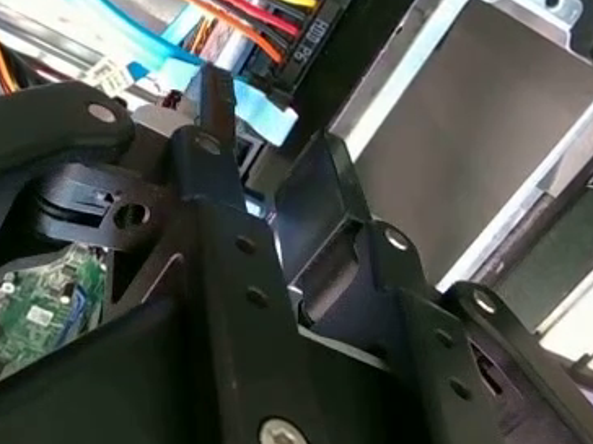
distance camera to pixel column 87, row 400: 0.067 m
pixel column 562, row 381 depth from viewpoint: 0.113 m
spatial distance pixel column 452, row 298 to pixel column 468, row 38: 0.177 m
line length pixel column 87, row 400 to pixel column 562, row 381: 0.080 m
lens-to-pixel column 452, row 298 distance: 0.123 m
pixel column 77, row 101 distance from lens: 0.104 m
